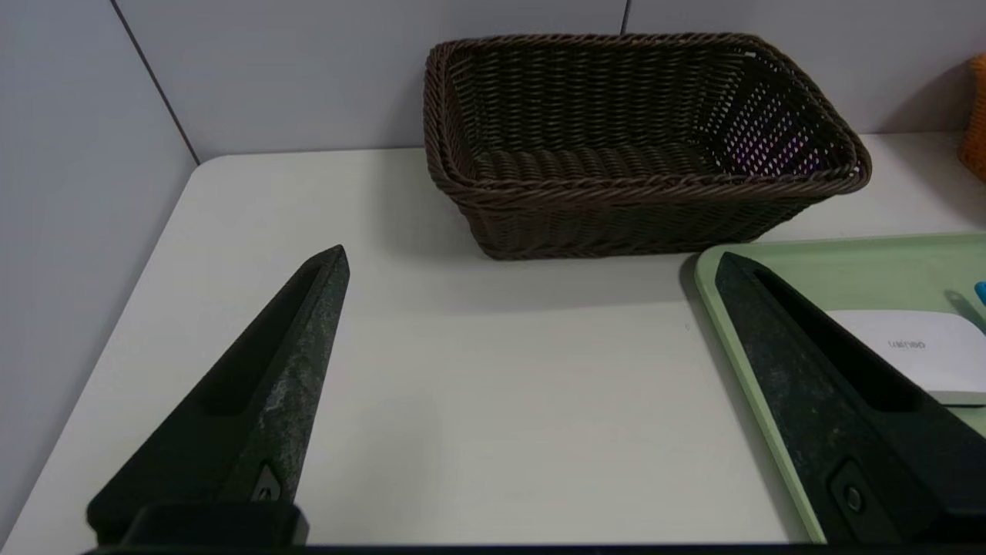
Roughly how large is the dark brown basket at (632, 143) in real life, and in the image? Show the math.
Real span ≈ 29.2 cm
Edges: (426, 149), (857, 138)
Span in pixels = √((857 - 426)² + (149 - 138)²) = 431 px
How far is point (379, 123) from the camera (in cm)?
47.7
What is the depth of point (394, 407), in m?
0.315
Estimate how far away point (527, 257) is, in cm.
39.2
